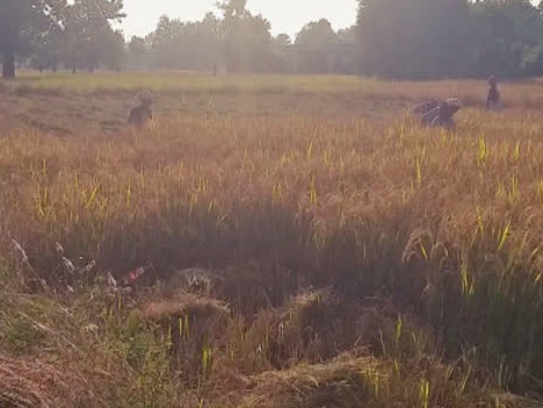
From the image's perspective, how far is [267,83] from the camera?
1345 inches

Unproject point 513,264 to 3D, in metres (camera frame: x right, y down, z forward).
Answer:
(1.48, 0.36, 3.60)

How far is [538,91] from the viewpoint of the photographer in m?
25.2

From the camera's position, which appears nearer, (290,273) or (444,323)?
(444,323)

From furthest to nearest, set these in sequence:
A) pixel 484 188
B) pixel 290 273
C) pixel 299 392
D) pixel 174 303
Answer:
pixel 484 188, pixel 290 273, pixel 174 303, pixel 299 392

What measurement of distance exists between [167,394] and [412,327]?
1.44 meters

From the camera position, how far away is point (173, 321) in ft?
10.6

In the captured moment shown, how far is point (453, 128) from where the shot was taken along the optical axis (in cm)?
1078

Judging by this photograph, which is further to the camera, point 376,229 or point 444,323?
point 376,229

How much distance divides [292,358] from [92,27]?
41.0 meters

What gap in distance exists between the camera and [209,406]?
8.02 ft

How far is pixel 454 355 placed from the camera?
3029 mm

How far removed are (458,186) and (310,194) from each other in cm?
141

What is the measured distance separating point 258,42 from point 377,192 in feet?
215

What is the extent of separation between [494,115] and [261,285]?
12.5m

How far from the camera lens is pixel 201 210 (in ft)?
15.9

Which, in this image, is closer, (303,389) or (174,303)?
(303,389)

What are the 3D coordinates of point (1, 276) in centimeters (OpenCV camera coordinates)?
(-172, 46, 353)

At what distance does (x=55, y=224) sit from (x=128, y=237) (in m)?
0.62

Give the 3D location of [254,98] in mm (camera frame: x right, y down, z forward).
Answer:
(-780, -4833, 25676)

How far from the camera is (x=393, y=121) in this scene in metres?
12.8

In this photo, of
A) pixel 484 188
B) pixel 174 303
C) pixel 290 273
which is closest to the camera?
pixel 174 303

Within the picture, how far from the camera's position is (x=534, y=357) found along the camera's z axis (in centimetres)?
306
